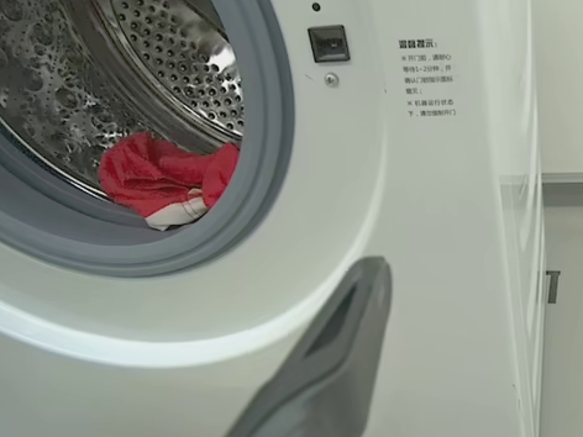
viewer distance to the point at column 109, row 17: 77.5 cm
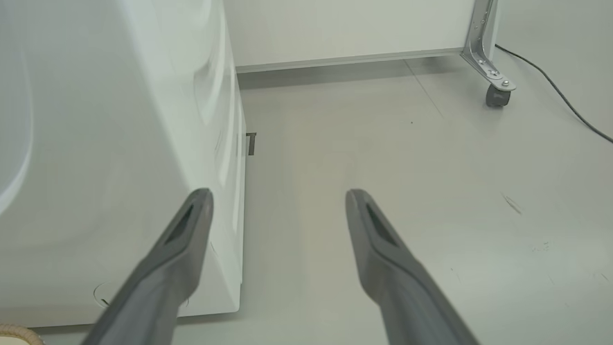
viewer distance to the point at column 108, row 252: 29.9 cm
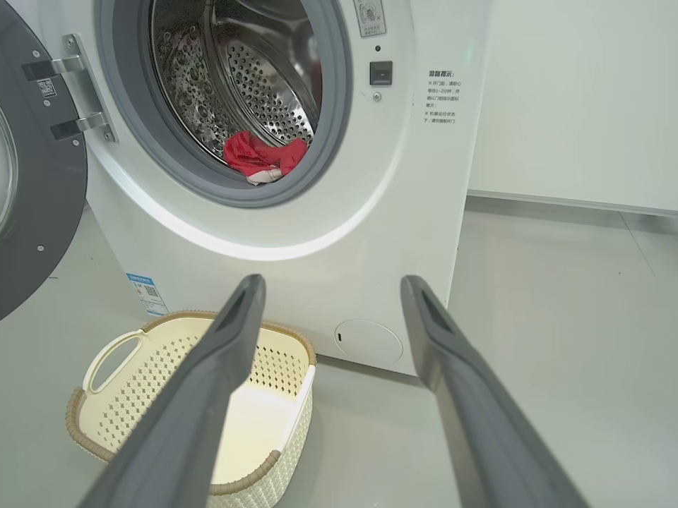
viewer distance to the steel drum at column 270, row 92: 70.9 cm
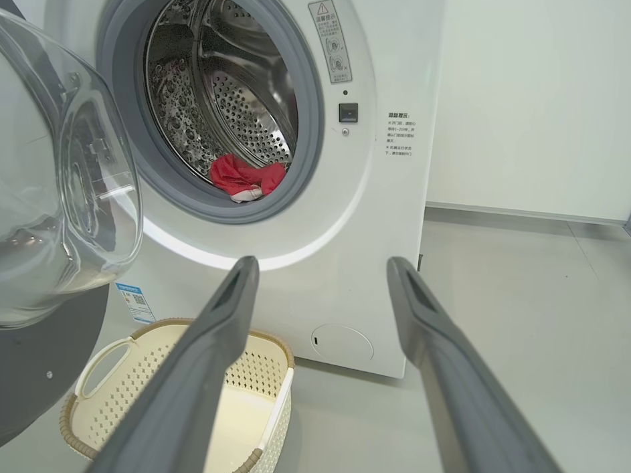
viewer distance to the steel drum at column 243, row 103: 73.8 cm
